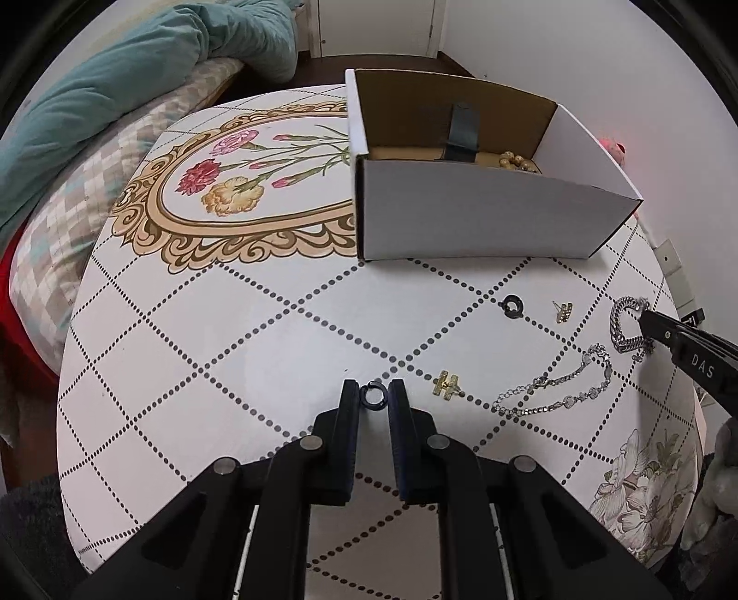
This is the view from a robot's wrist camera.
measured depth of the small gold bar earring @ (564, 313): 148 millimeters.
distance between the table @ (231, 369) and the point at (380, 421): 79 millimeters.
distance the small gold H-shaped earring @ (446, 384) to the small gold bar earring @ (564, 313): 93 millimeters.
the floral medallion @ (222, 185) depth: 182 millimeters.
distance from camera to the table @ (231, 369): 130 millimeters.
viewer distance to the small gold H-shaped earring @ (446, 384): 131 millimeters.
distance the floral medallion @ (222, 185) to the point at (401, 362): 186 millimeters.
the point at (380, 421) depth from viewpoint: 124 millimeters.
